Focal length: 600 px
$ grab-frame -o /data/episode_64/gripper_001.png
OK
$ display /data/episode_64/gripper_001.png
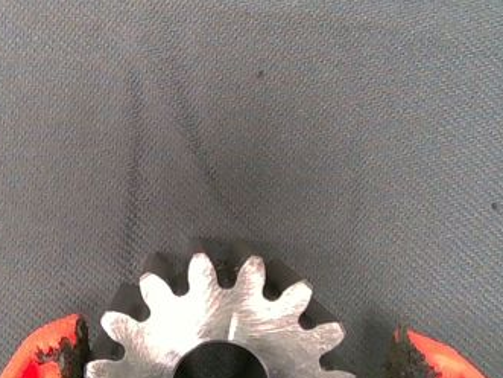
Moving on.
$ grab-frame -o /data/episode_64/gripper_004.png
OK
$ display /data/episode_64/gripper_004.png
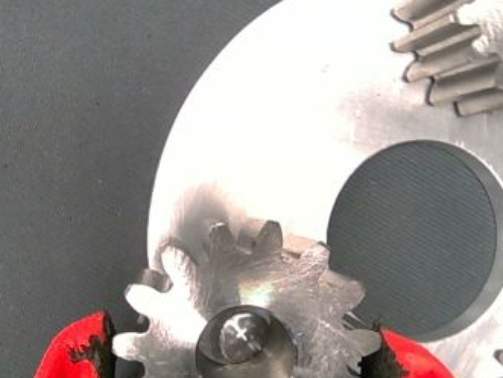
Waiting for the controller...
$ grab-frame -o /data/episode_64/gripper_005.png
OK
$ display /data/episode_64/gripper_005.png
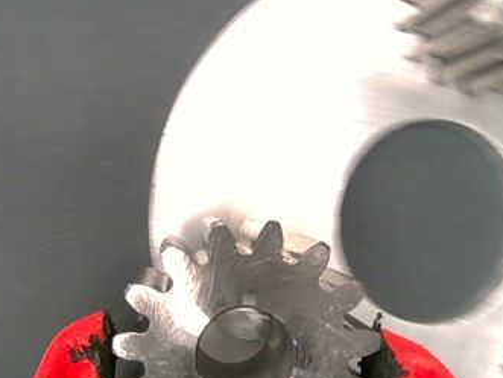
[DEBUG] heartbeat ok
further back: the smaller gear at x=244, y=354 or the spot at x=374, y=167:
spot at x=374, y=167
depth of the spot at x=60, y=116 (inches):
5.6
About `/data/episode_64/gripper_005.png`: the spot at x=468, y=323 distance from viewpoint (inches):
6.2
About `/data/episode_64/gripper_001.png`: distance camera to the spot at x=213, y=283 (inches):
3.5
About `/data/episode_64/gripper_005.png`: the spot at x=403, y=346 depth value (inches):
3.5
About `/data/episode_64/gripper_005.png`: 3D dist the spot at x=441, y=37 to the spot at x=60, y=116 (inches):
3.7
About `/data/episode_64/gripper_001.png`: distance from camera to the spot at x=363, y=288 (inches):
4.7
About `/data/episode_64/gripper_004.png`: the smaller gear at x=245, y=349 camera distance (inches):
3.6
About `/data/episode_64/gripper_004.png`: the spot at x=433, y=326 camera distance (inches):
6.5
